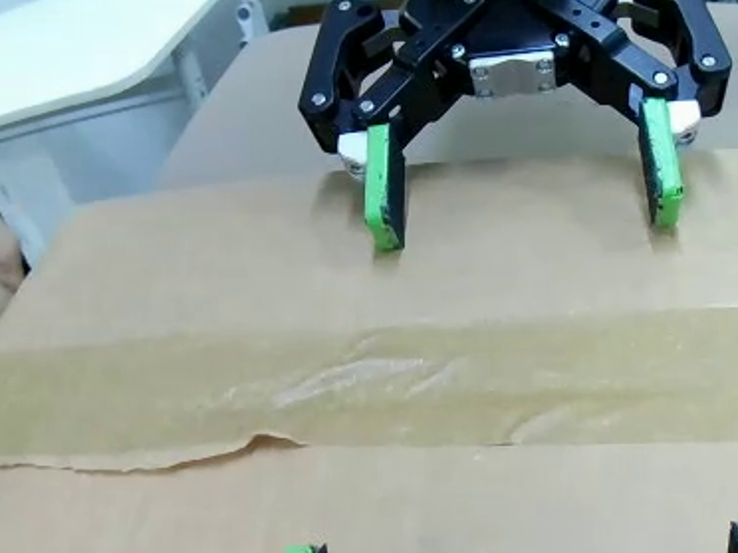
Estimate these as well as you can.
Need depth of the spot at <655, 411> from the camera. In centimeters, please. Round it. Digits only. 18
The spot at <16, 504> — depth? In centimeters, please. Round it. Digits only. 19
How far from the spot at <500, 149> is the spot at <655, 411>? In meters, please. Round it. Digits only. 0.32
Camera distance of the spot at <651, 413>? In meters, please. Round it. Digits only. 0.17
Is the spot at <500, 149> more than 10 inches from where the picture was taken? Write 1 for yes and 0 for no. 1
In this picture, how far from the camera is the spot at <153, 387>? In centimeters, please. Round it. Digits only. 22
